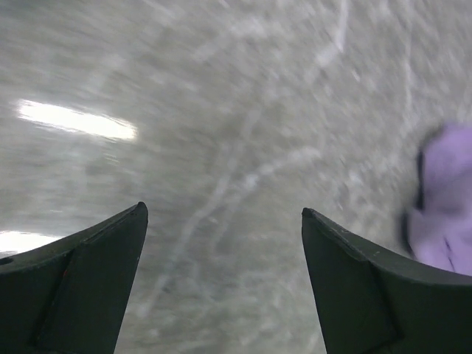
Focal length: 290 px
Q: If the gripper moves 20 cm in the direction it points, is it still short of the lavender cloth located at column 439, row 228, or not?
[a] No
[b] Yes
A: a
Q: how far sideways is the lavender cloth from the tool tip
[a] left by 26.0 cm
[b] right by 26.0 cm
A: b
